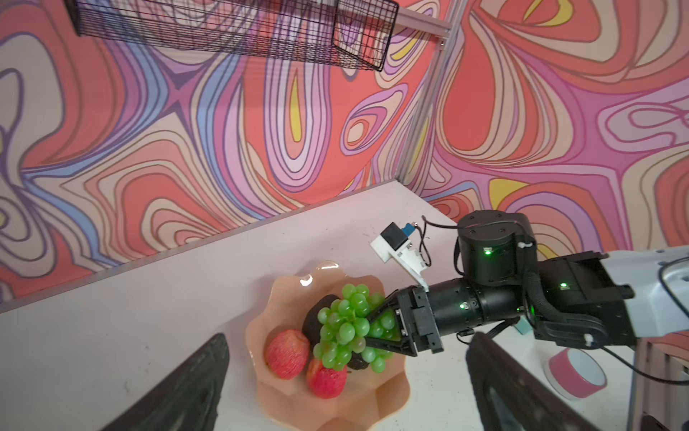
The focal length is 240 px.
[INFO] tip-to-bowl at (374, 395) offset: 4.3 cm right, then 29.1 cm down, then 13.8 cm forward
